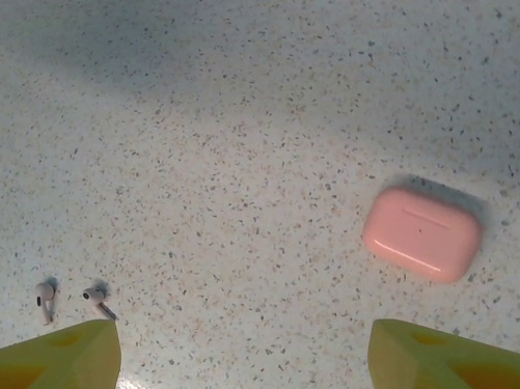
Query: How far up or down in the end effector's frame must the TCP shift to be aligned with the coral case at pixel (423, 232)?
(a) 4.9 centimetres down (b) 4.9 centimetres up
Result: a
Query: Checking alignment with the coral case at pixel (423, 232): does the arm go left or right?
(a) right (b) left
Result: a
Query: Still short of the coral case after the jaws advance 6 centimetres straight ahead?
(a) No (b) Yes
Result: b
